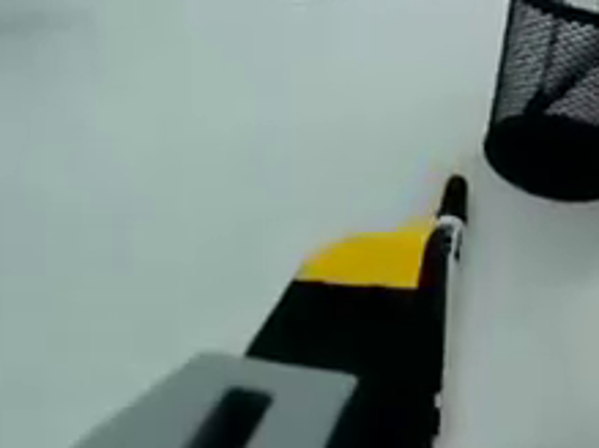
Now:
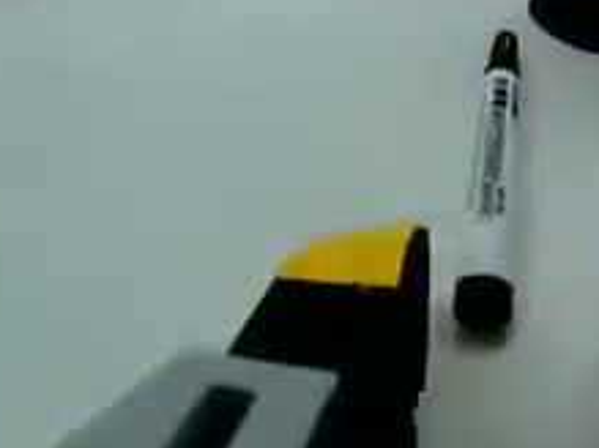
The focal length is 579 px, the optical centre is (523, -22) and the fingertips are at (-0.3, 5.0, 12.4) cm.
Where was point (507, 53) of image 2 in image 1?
[456, 198]
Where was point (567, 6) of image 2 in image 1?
[519, 145]
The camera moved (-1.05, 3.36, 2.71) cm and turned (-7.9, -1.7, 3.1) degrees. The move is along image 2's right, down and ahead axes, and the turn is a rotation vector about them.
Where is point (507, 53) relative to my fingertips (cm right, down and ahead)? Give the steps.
In image 1: (456, 198)
Lens distortion: too large to triangulate
Estimated depth ≈ 22.1 cm
Right of the camera = (x − centre x) × depth / focal length = (507 − 523) × 22.1 / 579 = -0.6 cm
Down from the camera = (y − centre y) × depth / focal length = (53 − (-22)) × 22.1 / 579 = 2.9 cm
From the fingertips = (right, down, depth) − fingertips = (-0.6, 2.9, 22.1) − (-0.3, 5.0, 12.4) = (-0.3, -2.1, 9.7) cm
Between the fingers? no
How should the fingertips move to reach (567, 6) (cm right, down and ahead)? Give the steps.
In image 1: (519, 145)
Lens distortion: too large to triangulate
Estimated depth ≈ 25.1 cm
Right of the camera = (x − centre x) × depth / focal length = (567 − 523) × 25.1 / 579 = 1.9 cm
Down from the camera = (y − centre y) × depth / focal length = (6 − (-22)) × 25.1 / 579 = 1.2 cm
From the fingertips = (right, down, depth) − fingertips = (1.9, 1.2, 25.1) − (-0.3, 5.0, 12.4) = (2.2, -3.8, 12.7) cm
Between the fingers? no
